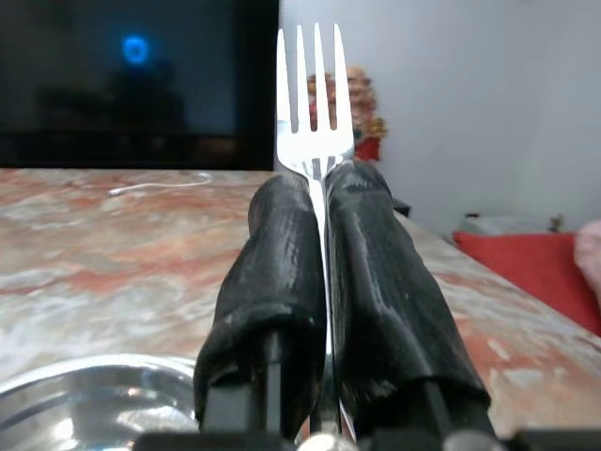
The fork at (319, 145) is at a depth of 11.5cm.
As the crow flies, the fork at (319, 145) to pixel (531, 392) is 27.2cm.
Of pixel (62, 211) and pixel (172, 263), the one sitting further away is pixel (62, 211).
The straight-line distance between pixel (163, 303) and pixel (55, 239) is 21.8cm.
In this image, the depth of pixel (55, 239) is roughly 45.8cm.
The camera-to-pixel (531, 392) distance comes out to 27.6cm.
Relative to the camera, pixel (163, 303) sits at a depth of 34.1cm.
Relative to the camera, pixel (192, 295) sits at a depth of 35.8cm.
